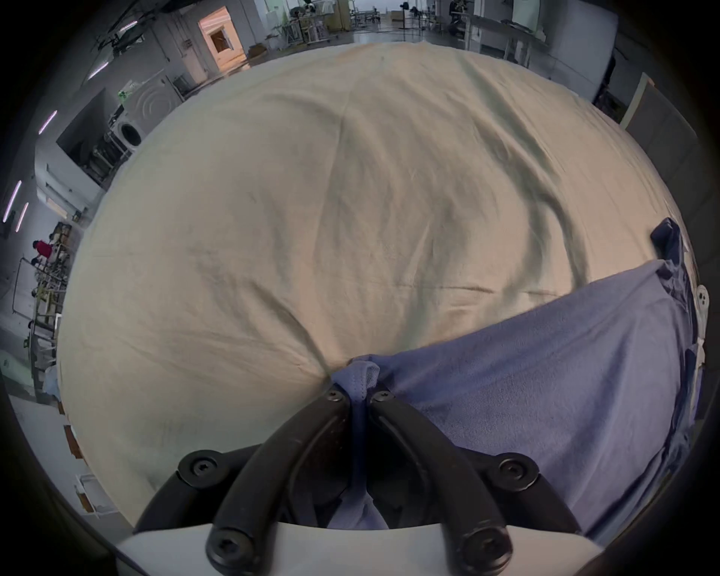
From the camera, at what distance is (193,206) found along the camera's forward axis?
13.9 centimetres

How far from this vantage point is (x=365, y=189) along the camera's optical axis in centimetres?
13.6

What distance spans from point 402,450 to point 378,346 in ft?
0.22

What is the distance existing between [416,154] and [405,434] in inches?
7.02

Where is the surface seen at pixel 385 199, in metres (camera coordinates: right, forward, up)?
(0.017, 0.137, 0.061)

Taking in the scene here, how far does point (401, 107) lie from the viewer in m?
0.15

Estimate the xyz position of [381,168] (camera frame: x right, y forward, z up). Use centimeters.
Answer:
(1.5, 13.7, 8.6)

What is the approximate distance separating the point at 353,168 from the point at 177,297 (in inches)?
6.34

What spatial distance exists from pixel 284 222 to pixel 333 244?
37mm

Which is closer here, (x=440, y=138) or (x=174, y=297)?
(x=174, y=297)

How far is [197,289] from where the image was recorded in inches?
4.92

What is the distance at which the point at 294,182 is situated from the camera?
13.6cm

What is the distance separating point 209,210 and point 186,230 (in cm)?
2.6

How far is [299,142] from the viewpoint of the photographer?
147mm

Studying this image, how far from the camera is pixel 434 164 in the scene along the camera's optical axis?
0.14 m

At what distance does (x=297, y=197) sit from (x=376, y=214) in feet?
0.18

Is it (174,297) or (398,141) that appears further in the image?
(398,141)

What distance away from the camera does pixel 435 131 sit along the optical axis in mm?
146

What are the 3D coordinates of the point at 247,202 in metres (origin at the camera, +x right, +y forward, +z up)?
(-0.082, 0.134, 0.063)

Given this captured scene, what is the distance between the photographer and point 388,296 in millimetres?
124
